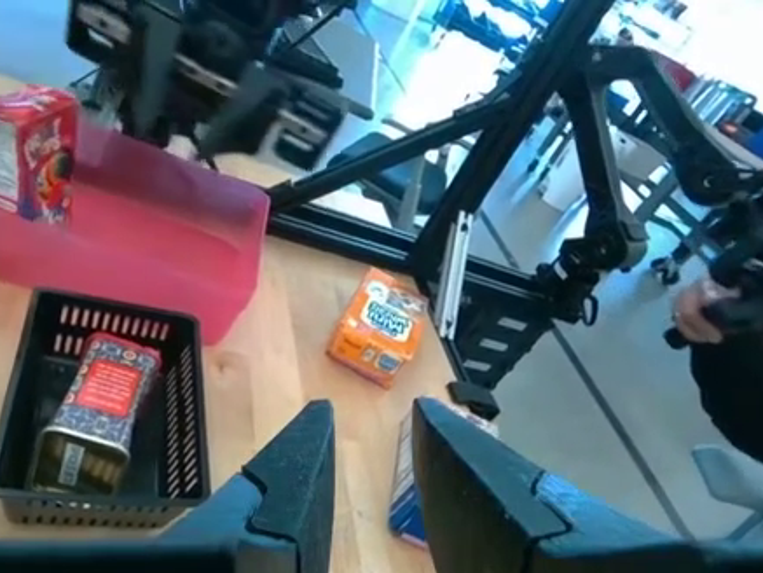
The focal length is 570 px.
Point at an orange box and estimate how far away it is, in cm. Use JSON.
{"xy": [376, 338], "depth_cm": 51.3}
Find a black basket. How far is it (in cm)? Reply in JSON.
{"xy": [89, 313], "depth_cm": 37.7}
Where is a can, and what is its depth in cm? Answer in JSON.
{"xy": [81, 453], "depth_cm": 30.0}
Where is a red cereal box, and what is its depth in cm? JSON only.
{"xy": [23, 121], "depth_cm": 38.2}
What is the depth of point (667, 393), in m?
2.734
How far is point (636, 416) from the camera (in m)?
2.436
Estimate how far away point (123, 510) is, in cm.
30.7
